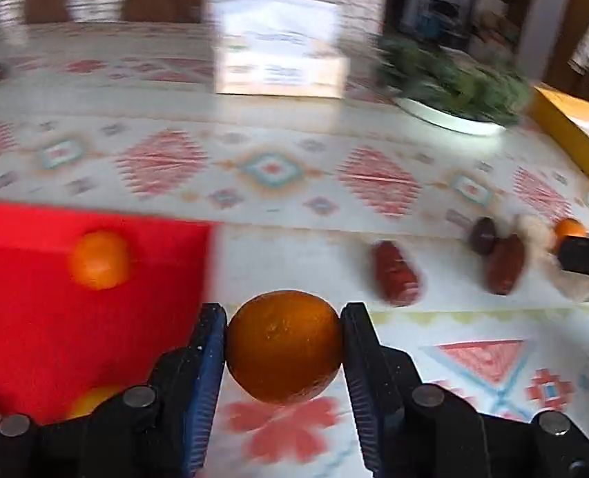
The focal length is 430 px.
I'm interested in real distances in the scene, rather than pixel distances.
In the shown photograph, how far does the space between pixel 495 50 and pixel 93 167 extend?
360.3cm

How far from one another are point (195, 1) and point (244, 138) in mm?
636

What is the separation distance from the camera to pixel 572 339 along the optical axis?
24.7cm

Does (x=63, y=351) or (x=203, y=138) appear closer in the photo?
(x=63, y=351)

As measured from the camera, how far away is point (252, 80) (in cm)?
42.4

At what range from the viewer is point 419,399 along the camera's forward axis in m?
0.078

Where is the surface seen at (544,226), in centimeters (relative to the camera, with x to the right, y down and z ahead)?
(19.9, -0.6, 29.6)

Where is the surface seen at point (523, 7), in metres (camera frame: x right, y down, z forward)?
(1.903, -1.841, 2.724)

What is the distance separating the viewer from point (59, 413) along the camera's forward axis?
0.166 m

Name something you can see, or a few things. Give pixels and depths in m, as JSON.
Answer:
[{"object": "red tray", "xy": [10, 285], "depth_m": 0.211}]

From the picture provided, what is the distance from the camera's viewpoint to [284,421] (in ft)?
0.624

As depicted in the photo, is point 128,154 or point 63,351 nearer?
point 63,351

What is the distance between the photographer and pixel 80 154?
1.056 feet

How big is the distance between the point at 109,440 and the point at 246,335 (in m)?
0.053

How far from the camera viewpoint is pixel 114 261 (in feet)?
0.701

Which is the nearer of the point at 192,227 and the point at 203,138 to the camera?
the point at 192,227

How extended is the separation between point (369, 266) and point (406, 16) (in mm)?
4116

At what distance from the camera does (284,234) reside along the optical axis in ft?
0.945
